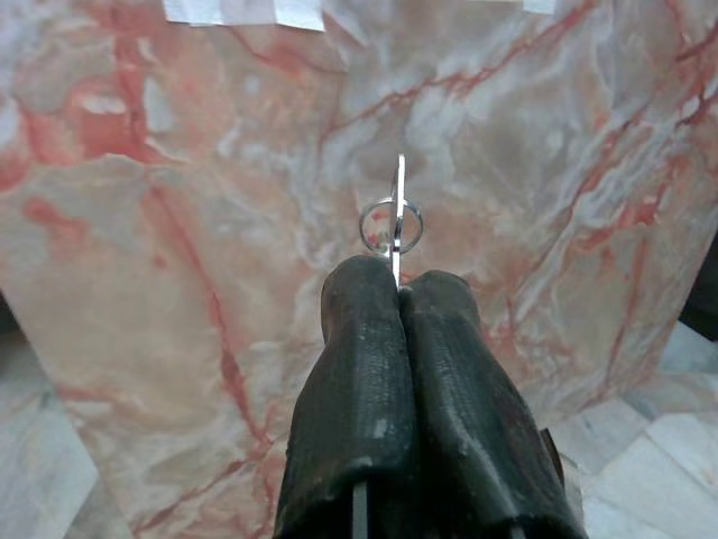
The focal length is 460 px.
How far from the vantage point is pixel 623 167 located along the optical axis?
52.2cm

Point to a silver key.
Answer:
(396, 215)

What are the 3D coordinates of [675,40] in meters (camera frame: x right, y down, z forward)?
(0.318, -0.236, 0.463)

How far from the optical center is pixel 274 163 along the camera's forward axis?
34.9 cm

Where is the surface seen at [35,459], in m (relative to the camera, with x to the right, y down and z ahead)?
(-0.687, 0.393, 0.944)

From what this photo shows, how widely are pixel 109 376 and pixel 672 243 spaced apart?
718 mm

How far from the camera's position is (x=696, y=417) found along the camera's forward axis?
3.371 feet

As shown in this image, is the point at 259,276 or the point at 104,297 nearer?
the point at 104,297

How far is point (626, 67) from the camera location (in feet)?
1.481

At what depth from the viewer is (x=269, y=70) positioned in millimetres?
315

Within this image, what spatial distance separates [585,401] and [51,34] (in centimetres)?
82.9

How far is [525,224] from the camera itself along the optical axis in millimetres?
497

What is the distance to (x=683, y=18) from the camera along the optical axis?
1.489 feet

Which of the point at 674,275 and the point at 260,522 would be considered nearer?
the point at 260,522

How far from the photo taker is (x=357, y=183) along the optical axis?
1.267 ft

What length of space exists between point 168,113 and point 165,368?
21.9 cm

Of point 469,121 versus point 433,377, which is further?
point 469,121

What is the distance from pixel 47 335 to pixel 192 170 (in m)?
0.169
